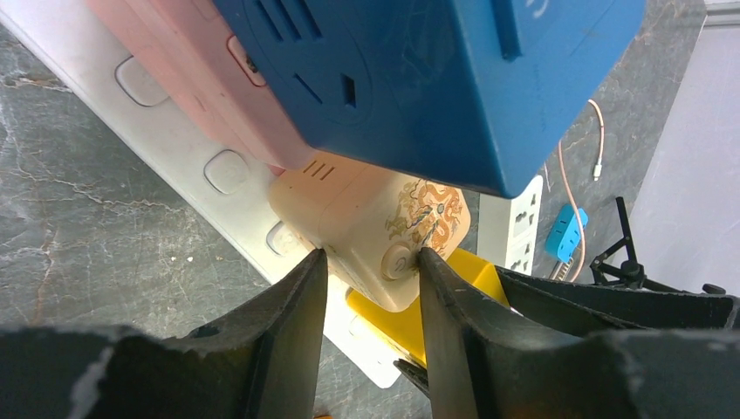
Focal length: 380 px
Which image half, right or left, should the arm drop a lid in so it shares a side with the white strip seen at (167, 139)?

Left

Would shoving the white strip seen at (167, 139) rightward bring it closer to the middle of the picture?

Yes

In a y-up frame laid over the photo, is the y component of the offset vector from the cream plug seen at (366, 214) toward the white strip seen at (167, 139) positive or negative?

Positive

